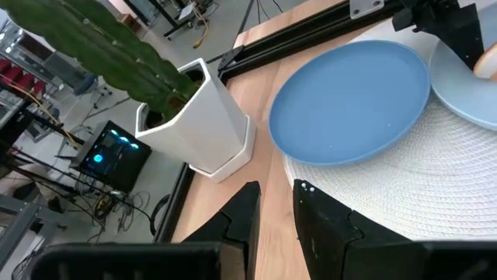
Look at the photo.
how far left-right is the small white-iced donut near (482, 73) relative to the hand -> Right: 22.0 centimeters
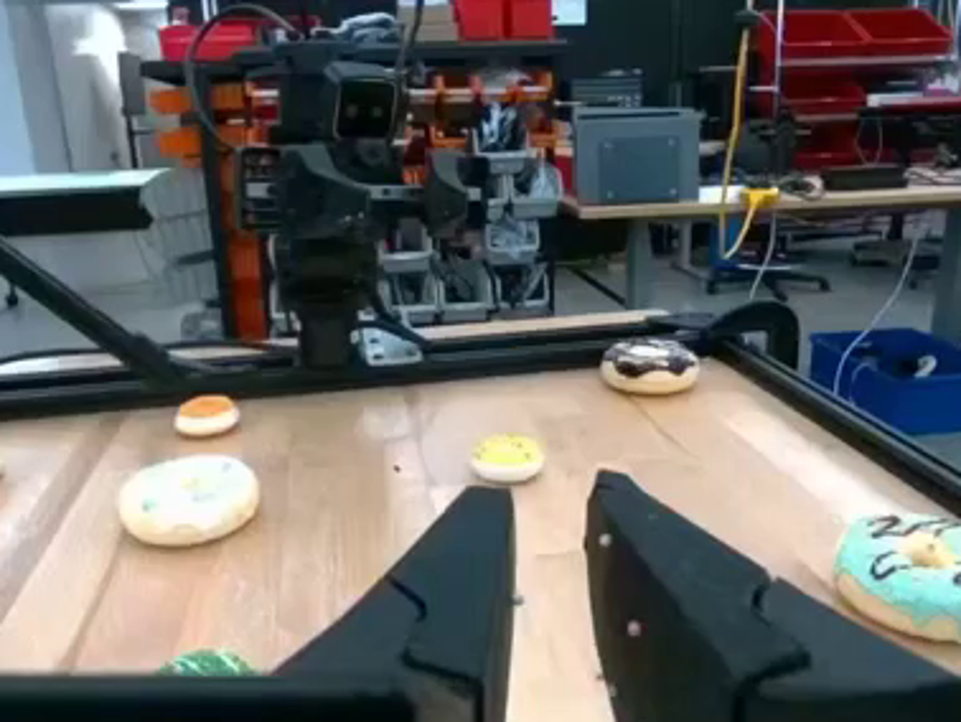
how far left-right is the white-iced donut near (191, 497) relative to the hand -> Left: 17.2 centimeters
